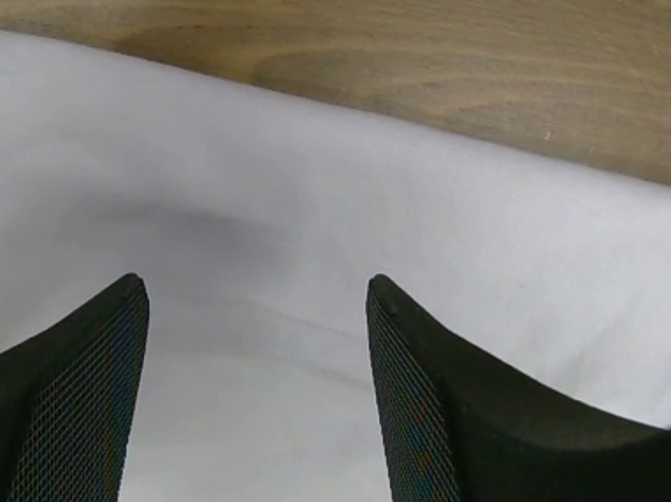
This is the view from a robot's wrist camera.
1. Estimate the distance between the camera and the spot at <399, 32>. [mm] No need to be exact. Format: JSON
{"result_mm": 184}
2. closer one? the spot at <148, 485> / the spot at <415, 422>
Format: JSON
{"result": "spot at <415, 422>"}
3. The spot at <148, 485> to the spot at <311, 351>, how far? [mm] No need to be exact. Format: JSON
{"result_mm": 59}
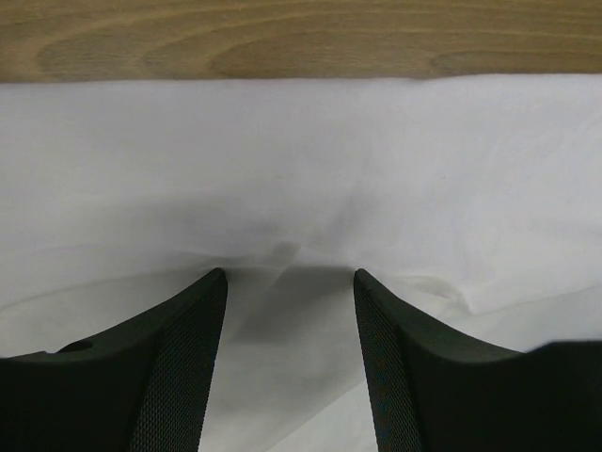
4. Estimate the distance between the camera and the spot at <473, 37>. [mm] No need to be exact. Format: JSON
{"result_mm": 165}
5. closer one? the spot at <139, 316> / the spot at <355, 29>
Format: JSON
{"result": "spot at <139, 316>"}
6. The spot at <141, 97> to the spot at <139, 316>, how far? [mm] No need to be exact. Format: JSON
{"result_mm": 83}
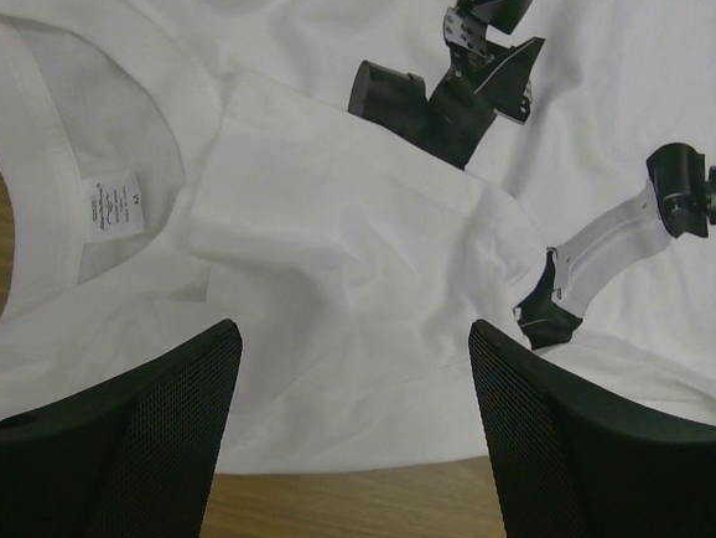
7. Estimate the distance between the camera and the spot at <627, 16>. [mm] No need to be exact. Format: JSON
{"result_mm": 285}
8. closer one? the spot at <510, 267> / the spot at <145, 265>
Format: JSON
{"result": "spot at <145, 265>"}
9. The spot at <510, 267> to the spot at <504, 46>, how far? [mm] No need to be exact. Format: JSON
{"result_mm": 122}
